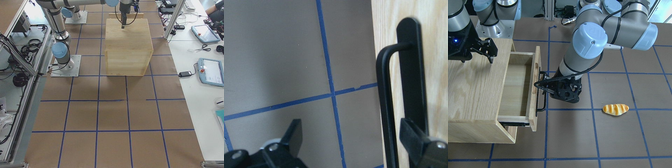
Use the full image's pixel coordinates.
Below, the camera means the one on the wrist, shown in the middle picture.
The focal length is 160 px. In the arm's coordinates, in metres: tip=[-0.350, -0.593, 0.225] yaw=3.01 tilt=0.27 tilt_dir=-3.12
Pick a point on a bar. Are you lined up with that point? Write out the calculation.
Bar: pixel (384, 104)
Spot straight below the gripper: (319, 85)
Offset right in the picture ≈ 0.023 m
Offset up in the picture ≈ 0.022 m (measured in the arm's xy plane; from this camera angle, the point appears below the landing spot)
Picture right, in the arm's axes = (cos(yaw), sin(yaw)) = (cos(3.01), sin(3.01)) = (-0.991, 0.131)
Picture up, in the arm's axes = (-sin(yaw), cos(yaw)) = (-0.131, -0.991)
Move = offset right × picture right + offset up × picture up = 0.023 × (-0.991, 0.131) + 0.022 × (-0.131, -0.991) = (-0.026, -0.019) m
New position = tip + move = (-0.350, -0.593) + (-0.026, -0.019) = (-0.376, -0.612) m
Distance to move = √((-0.026)² + (-0.019)²) = 0.032 m
Lined up (within 0.02 m)? 0.032 ≥ 0.02, so no
